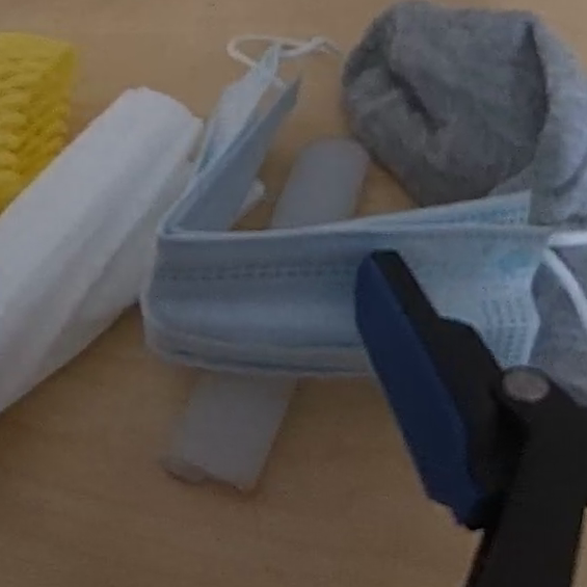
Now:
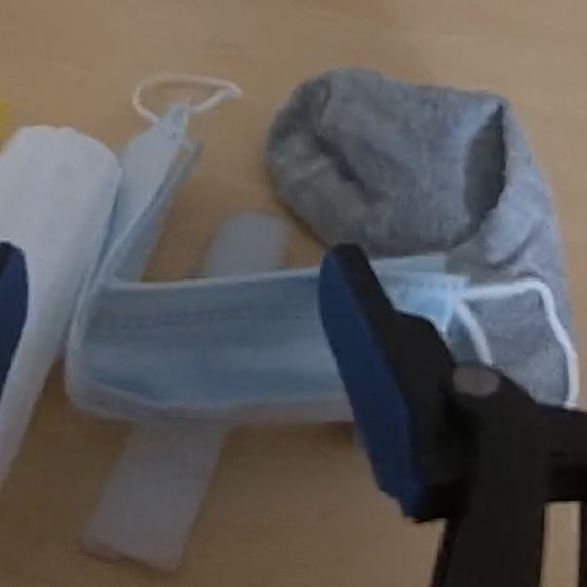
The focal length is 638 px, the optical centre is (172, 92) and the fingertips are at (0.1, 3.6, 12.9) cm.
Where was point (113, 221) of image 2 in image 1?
[191, 167]
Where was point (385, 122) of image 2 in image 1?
[438, 50]
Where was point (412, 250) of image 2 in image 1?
[478, 182]
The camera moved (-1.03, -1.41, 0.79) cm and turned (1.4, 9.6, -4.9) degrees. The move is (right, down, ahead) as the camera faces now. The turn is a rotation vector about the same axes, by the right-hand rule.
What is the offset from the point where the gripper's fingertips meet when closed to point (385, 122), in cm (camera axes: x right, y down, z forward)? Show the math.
In image 1: (438, 50)
Lens distortion: too large to triangulate
Depth ≈ 17.7 cm
Right of the camera ≈ 6.2 cm
Down from the camera ≈ 0.9 cm
From the fingertips = (right, down, depth) − fingertips = (6.2, 0.9, 17.7) − (0.1, 3.6, 12.9) = (6.1, -2.7, 4.8) cm
Between the fingers? no
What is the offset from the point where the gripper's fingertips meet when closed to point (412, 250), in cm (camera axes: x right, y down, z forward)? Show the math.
In image 1: (478, 182)
Lens distortion: too large to triangulate
Depth ≈ 15.6 cm
Right of the camera ≈ 6.3 cm
Down from the camera ≈ 4.2 cm
From the fingertips = (right, down, depth) − fingertips = (6.3, 4.2, 15.6) − (0.1, 3.6, 12.9) = (6.2, 0.6, 2.7) cm
Between the fingers? no
